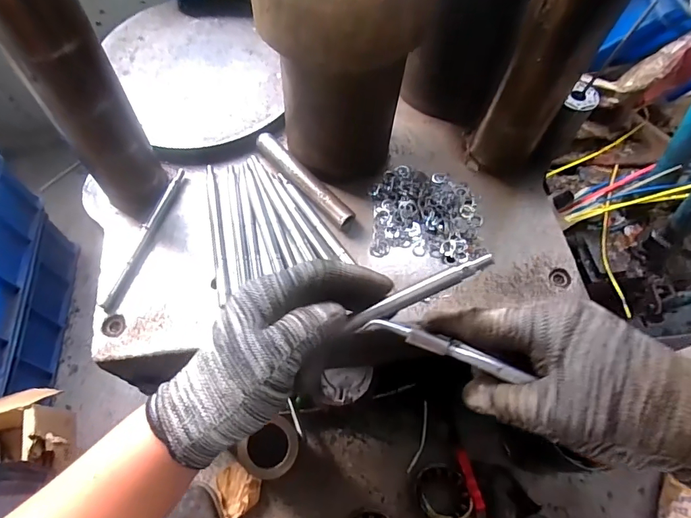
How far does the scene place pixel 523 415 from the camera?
26.0 cm

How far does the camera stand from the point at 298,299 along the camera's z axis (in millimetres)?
270

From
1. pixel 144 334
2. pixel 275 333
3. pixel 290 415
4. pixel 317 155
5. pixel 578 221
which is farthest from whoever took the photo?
pixel 290 415

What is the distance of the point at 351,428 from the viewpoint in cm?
76.4

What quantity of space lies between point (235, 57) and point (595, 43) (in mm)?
375

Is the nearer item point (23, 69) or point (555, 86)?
point (23, 69)

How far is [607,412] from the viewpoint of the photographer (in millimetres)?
235

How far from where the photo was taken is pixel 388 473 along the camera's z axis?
2.442ft

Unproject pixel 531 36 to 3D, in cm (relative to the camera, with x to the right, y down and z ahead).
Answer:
(15.0, -18.2, 37.6)

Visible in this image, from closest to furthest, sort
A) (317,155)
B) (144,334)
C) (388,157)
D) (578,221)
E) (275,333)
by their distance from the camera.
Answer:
1. (275,333)
2. (144,334)
3. (317,155)
4. (388,157)
5. (578,221)

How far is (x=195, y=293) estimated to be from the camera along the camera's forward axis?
1.331 ft

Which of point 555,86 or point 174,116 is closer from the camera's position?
point 555,86

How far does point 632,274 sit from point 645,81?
24.0 centimetres

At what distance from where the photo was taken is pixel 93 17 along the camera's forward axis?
31.40 inches

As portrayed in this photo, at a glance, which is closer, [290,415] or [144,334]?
[144,334]

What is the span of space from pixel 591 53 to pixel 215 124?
1.169ft

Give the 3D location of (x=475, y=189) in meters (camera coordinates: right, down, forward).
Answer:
(0.136, -0.073, 0.480)

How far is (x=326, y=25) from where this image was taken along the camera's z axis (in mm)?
306

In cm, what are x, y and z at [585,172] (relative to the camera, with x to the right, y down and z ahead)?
(31.6, -11.5, 61.9)

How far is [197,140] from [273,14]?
7.49 inches

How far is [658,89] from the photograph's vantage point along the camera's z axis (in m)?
0.593

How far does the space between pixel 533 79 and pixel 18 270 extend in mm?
794
